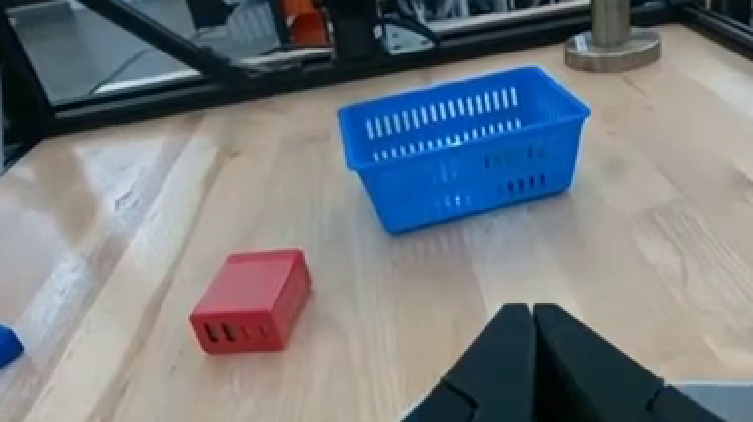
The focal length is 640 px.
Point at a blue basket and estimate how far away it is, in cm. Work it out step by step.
Position in the image: (460, 147)
Opposite edges: (358, 172), (584, 121)
Apparent size = sqrt((584 - 358)^2 + (172 - 121)^2) = 232 px
True size ≈ 14.5 cm
Distance = focal length * true size / apparent size = 640 * 14.5 / 232 = 40.0 cm
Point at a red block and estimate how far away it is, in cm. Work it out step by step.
Position in the image: (246, 314)
Opposite edges: (198, 305), (306, 298)
Apparent size = sqrt((306 - 198)^2 + (305 - 298)^2) = 108 px
True size ≈ 5.8 cm
Distance = focal length * true size / apparent size = 640 * 5.8 / 108 = 34.4 cm
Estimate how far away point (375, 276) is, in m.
0.384
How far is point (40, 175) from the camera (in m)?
0.600
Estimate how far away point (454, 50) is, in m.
0.724
